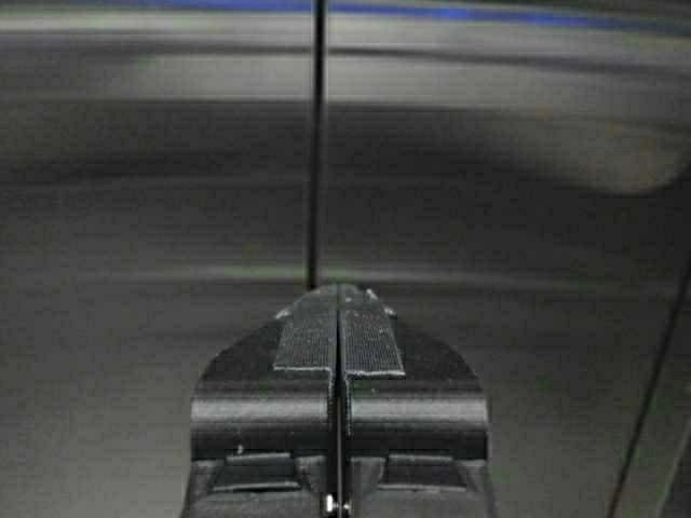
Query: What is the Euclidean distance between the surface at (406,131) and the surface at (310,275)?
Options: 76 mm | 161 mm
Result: 161 mm
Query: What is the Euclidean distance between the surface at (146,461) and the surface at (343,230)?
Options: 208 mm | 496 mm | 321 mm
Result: 321 mm
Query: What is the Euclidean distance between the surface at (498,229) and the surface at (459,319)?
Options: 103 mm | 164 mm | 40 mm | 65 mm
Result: 103 mm
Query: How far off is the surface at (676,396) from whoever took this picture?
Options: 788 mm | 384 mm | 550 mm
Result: 788 mm
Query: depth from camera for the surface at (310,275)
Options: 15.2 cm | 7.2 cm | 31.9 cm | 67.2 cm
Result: 67.2 cm
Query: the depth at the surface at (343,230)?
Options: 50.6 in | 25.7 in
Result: 25.7 in
